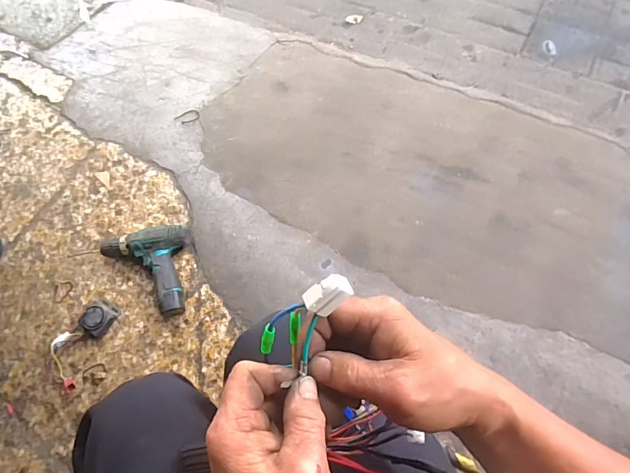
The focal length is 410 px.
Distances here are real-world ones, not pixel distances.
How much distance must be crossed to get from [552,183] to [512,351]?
0.46 meters

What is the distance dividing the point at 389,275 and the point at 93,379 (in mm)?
627

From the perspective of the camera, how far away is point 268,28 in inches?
52.10

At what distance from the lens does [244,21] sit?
1334mm

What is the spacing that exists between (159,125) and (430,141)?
70.0 centimetres

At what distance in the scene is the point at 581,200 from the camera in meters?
1.00

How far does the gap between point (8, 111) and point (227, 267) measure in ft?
2.52

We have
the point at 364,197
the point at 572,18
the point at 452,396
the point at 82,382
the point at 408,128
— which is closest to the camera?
the point at 452,396

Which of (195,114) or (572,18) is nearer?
(195,114)

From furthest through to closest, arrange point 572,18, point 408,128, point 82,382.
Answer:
1. point 572,18
2. point 408,128
3. point 82,382

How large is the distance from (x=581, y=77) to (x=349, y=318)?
1.32 m

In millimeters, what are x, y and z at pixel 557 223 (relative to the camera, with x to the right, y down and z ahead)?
(532, -31, 967)

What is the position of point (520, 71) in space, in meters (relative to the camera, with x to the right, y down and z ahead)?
(0.598, -0.486, 1.255)

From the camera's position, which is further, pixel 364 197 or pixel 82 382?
pixel 364 197

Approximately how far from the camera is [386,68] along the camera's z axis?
49.06 inches

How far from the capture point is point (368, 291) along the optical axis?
85.1cm

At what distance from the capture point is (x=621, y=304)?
87.8cm

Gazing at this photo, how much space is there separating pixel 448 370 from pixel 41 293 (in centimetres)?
87.6

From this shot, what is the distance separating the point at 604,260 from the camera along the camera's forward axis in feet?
3.02

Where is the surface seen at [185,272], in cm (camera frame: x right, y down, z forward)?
(-27.9, 7.7, 85.1)

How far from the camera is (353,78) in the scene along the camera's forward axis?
120.2 centimetres

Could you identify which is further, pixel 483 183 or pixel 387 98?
pixel 387 98

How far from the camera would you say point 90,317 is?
0.78 metres
